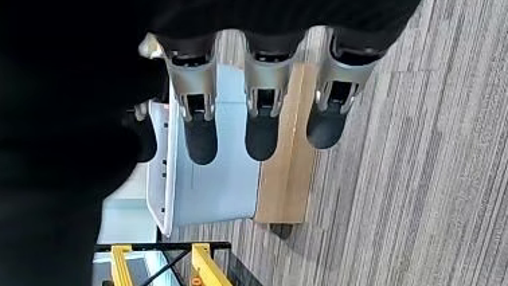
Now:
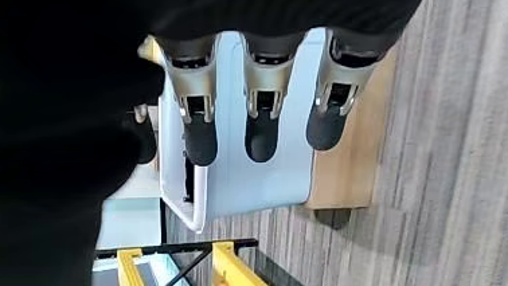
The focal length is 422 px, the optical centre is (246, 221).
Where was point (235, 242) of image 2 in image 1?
[211, 244]
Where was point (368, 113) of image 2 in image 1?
[302, 153]
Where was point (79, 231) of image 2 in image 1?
on the gripper
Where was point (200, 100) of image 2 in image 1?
on the gripper
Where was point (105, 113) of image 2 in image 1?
on the gripper
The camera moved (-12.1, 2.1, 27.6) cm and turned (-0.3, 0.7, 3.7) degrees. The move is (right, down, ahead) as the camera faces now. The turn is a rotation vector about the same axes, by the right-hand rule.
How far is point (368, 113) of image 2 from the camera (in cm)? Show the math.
Match in image 1: (302, 153)
Lens distortion: small
Without the rotation = (302, 153) rotated by (0.3, -0.7, -3.7) degrees = (292, 148)
Parallax in x = 292 − 368 = -76 px
Pixels from centre = 292 − 246 = 46 px
Depth = (focal length × move right − pixels from centre × move ahead) / parallax = (422 × (-12.1) − 46 × 27.6) / (-76) = (-5106.2 − 1269.6) / (-76) = -6375.8 / (-76) = 83.9 cm
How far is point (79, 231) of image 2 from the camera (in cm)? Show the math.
Match in image 1: it moves with the camera, so can't triangulate
Depth ≈ 6.2 cm
